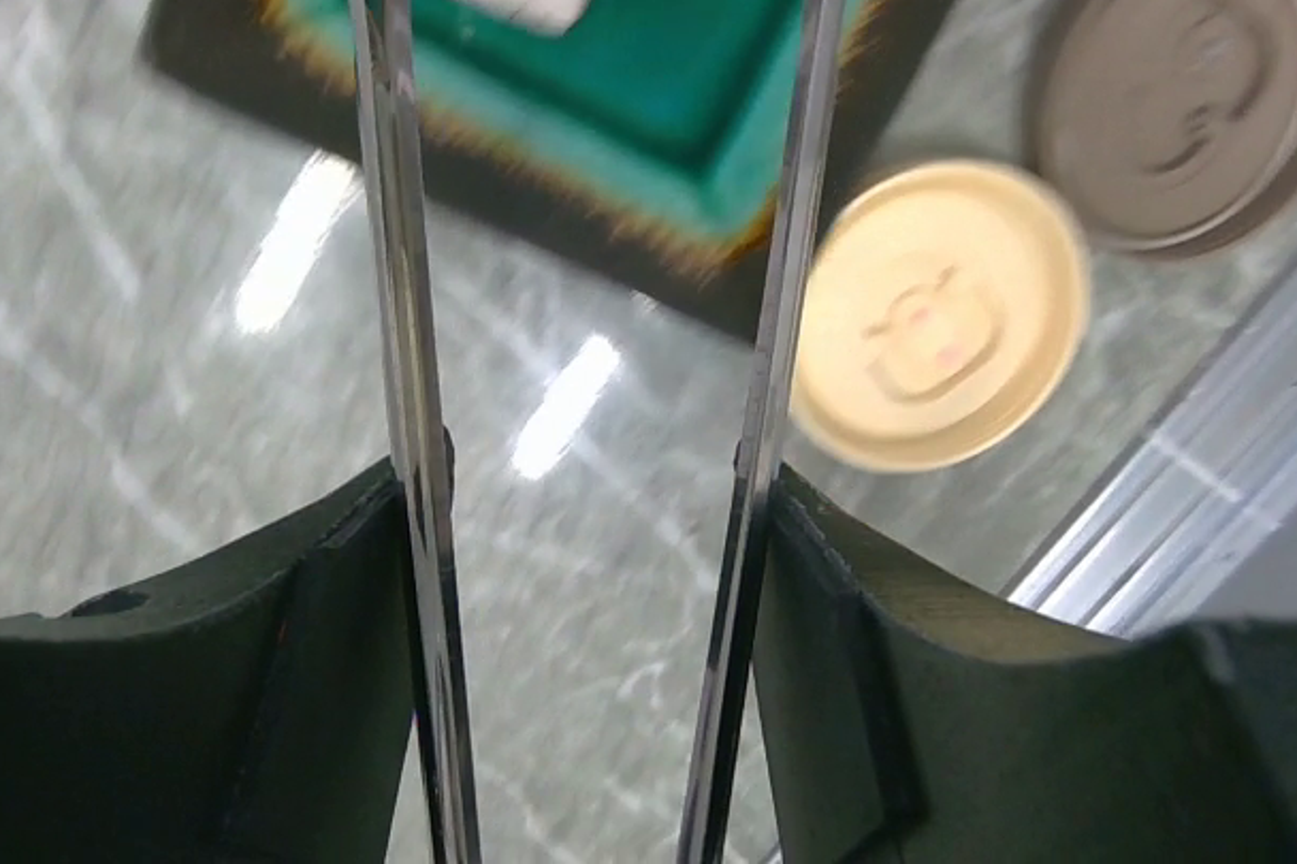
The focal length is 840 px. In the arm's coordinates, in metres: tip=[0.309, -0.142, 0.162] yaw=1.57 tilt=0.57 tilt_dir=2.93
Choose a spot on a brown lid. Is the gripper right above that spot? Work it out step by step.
Brown lid: at (1172, 97)
Spot straight below the gripper: (555, 268)
Error right in the picture ≈ 0.220 m
Error up in the picture ≈ 0.060 m
Picture right, in the arm's axes = (cos(yaw), sin(yaw)) = (cos(1.57), sin(1.57)) = (0.001, 1.000)
Picture up, in the arm's axes = (-sin(yaw), cos(yaw)) = (-1.000, 0.001)
Move = error right × picture right + error up × picture up = 0.220 × (0.001, 1.000) + 0.060 × (-1.000, 0.001) = (-0.060, 0.220) m
Goal = tip + move = (0.309, -0.142) + (-0.060, 0.220) = (0.249, 0.078) m
Distance to move = √((-0.060)² + 0.220²) = 0.228 m
Lined up (within 0.02 m)? 0.228 ≥ 0.02, so no
